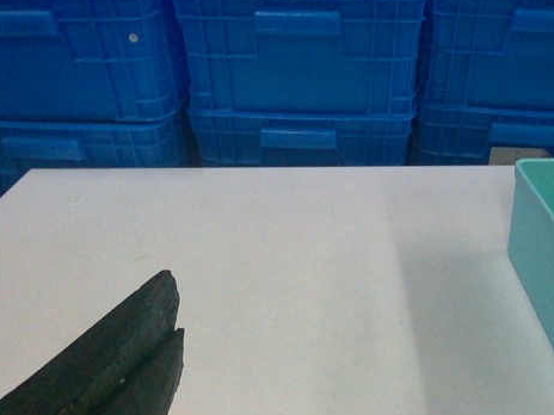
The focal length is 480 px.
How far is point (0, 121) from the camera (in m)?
0.62
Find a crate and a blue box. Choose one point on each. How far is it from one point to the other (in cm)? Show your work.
Crate: pixel (327, 51), depth ≈ 59.7 cm
Blue box: pixel (515, 51), depth ≈ 62.7 cm
Gap across the image ≈ 24.3 cm
Depth gap = 62.7 - 59.7 = 3.0 cm
Straight-line distance = √(gap across the image² + depth gap²) = √(24.3² + 3.0²) = 24.5 cm
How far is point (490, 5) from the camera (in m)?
0.60
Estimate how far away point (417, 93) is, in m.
0.69
